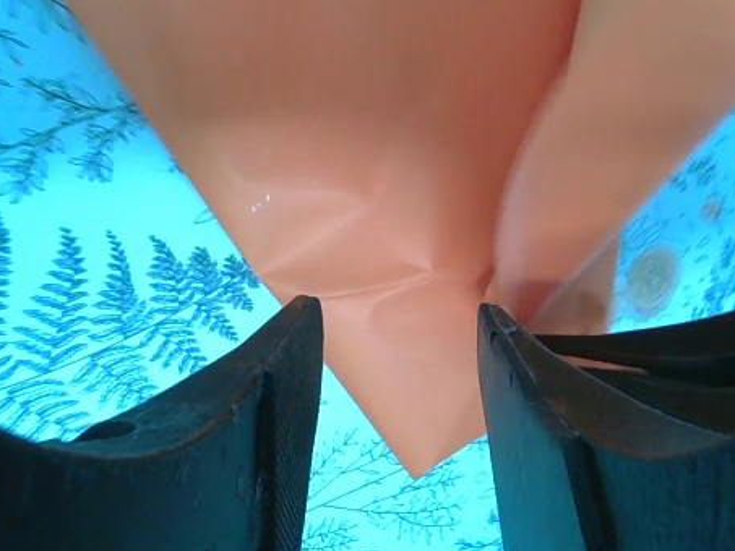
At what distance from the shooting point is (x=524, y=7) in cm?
23.6

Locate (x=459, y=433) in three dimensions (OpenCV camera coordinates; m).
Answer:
(0.040, 0.068, 0.279)

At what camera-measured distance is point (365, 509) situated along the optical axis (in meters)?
0.274

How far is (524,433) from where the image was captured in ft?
0.323

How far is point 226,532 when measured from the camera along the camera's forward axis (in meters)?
0.079

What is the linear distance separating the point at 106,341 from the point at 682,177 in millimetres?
273

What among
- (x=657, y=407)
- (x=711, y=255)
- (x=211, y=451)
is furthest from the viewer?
(x=711, y=255)

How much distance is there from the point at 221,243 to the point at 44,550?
0.175 m

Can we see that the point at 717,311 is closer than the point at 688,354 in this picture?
No

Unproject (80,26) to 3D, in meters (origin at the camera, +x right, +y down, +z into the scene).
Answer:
(-0.083, -0.072, 0.181)

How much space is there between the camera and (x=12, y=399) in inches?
7.91

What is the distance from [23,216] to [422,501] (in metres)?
0.198

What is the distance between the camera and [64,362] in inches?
8.05

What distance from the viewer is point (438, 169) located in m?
0.243

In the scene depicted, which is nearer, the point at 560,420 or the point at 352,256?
the point at 560,420

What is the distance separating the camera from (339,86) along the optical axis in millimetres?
219

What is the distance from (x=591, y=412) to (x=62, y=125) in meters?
0.169

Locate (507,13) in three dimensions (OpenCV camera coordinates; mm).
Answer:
(53, -100, 234)

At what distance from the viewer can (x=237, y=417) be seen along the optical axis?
0.273ft

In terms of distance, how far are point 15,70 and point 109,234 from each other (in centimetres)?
5.3

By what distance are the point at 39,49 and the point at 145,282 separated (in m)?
0.076

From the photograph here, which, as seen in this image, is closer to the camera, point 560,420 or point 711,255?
point 560,420

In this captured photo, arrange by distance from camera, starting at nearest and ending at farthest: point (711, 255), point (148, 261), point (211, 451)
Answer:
point (211, 451) → point (148, 261) → point (711, 255)
